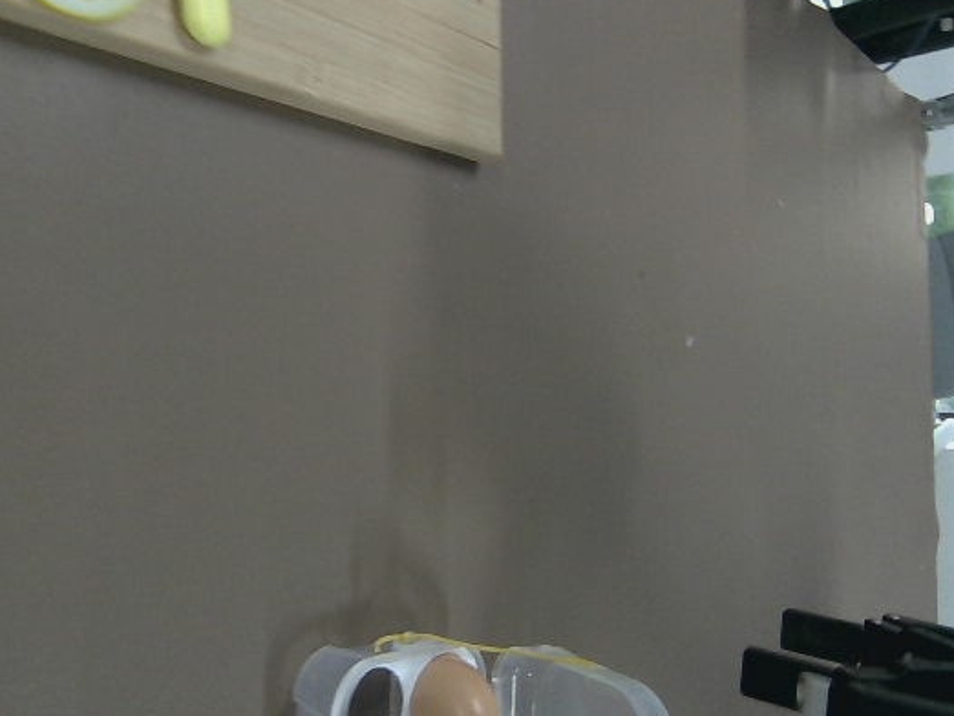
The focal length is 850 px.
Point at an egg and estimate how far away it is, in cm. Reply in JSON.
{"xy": [454, 700], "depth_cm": 39.8}
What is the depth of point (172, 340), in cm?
36.1
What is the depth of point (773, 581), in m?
0.78
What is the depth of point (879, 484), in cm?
100.2
